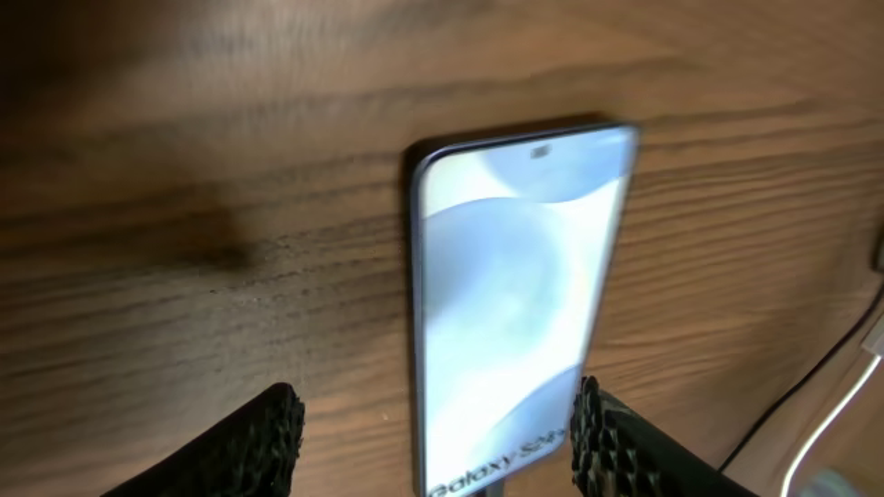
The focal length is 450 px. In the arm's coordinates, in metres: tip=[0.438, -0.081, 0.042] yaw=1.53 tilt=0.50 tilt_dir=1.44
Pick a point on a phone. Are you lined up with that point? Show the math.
Phone: at (517, 193)
Going straight down, the gripper lands at: (367, 300)
Error right in the picture ≈ 0.043 m
Error up in the picture ≈ 0.029 m
Picture right, in the arm's axes = (cos(yaw), sin(yaw)) = (cos(1.53), sin(1.53)) = (0.041, 0.999)
Picture up, in the arm's axes = (-sin(yaw), cos(yaw)) = (-0.999, 0.041)
Move = error right × picture right + error up × picture up = 0.043 × (0.041, 0.999) + 0.029 × (-0.999, 0.041) = (-0.027, 0.044) m
New position = tip + move = (0.438, -0.081) + (-0.027, 0.044) = (0.411, -0.037) m
Length of the move = √((-0.027)² + 0.044²) = 0.052 m
Lined up (within 0.02 m)? 0.052 ≥ 0.02, so no
